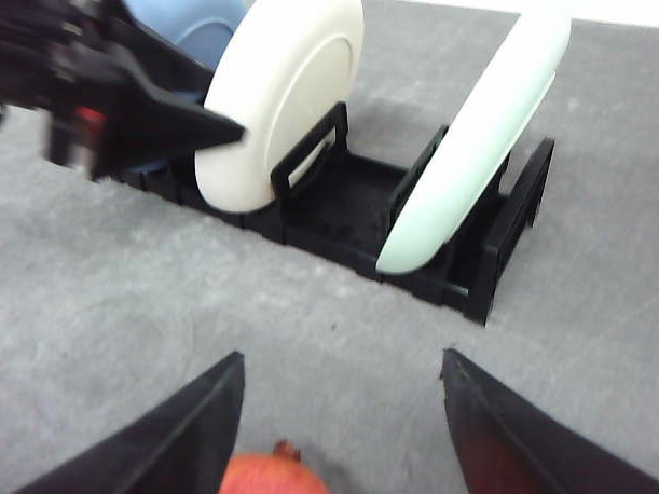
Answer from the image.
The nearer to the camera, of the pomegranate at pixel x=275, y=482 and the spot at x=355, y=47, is the pomegranate at pixel x=275, y=482.
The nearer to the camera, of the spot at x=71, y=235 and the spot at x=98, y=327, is the spot at x=98, y=327.
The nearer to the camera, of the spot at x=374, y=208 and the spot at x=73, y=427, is the spot at x=73, y=427.
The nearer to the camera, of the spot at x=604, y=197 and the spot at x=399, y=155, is the spot at x=604, y=197.
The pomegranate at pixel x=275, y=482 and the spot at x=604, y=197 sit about thirty-four centimetres from each other.
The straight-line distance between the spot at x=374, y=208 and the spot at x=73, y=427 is twenty-eight centimetres.
